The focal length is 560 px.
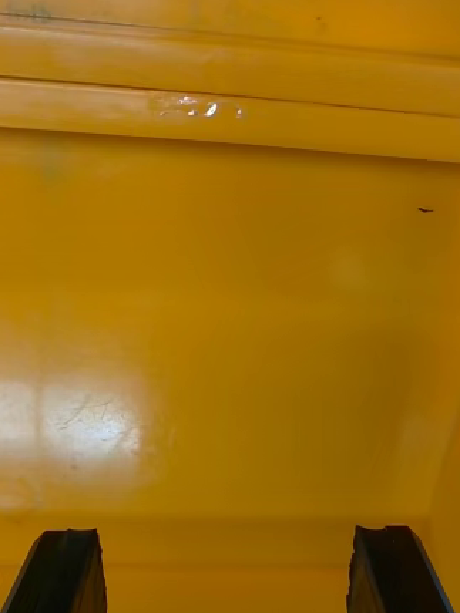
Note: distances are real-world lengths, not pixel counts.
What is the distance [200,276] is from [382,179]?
9.7cm

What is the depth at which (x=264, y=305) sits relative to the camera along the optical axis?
28.1 cm

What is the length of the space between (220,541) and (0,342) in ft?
0.588

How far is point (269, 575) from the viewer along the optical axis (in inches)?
13.96

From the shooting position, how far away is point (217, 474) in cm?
32.5

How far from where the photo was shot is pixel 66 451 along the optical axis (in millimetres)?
312

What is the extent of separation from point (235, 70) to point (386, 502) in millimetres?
273

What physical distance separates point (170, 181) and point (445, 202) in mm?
131

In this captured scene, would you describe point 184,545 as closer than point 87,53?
No

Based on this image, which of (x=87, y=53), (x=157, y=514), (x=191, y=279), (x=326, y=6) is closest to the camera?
(x=87, y=53)

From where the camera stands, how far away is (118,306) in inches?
10.90

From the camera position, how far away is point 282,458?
32.3cm

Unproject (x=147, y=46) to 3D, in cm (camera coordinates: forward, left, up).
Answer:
(17.2, 2.6, 8.2)

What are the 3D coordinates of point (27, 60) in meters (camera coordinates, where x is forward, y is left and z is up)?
(0.171, 0.063, 0.077)

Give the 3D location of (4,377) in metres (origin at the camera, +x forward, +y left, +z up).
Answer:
(0.290, 0.116, -0.037)

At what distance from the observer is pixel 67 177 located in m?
0.248

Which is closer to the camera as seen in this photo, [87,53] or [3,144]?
[87,53]

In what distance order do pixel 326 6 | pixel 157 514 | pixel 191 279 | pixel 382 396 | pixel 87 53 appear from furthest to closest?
pixel 157 514, pixel 382 396, pixel 191 279, pixel 326 6, pixel 87 53

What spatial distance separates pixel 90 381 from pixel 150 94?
0.166 metres

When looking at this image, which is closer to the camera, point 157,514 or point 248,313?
point 248,313

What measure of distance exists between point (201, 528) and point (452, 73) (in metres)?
0.281

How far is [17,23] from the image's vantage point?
220 mm

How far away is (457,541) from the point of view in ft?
1.048
